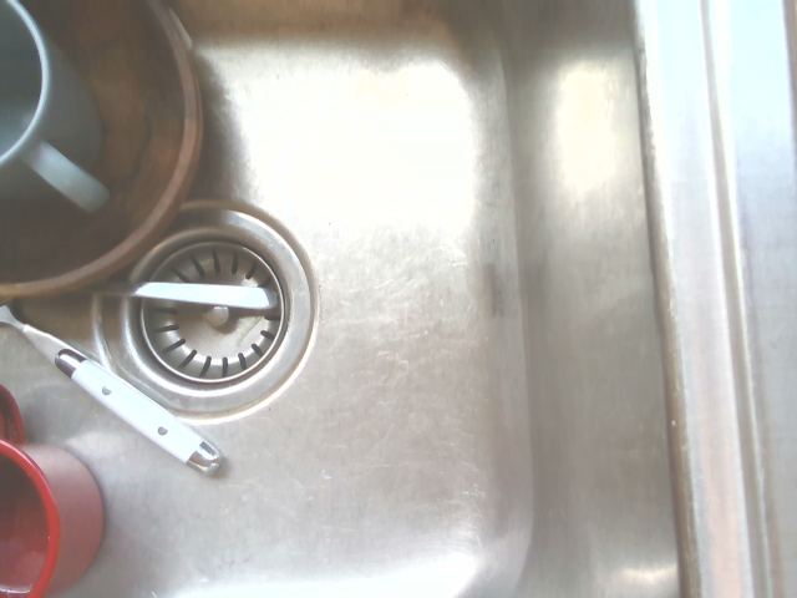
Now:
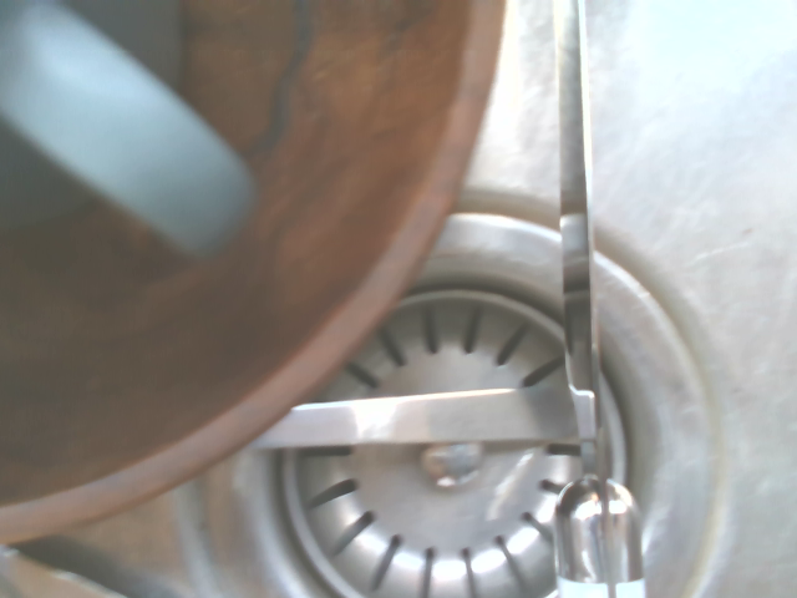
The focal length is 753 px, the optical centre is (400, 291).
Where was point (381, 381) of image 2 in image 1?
[190, 270]
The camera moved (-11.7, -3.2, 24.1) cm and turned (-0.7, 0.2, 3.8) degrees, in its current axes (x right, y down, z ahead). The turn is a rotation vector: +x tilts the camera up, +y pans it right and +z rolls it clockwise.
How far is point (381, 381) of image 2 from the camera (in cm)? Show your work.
In image 1: (190, 270)
Lens distortion: small
Without the rotation = (190, 270) rotated by (0.7, -0.2, -3.8) degrees = (186, 275)
Disparity in x = 186 - 381 = -195 px
Pixels from centre = 186 - 400 = -214 px
Depth = (focal length * move right - pixels from centre * move ahead) / disparity = (753 * (-11.7) - (-214) * 24.1) / (-195) = (-8810.1 - (-5157.4)) / (-195) = -3652.7 / (-195) = 18.7 cm
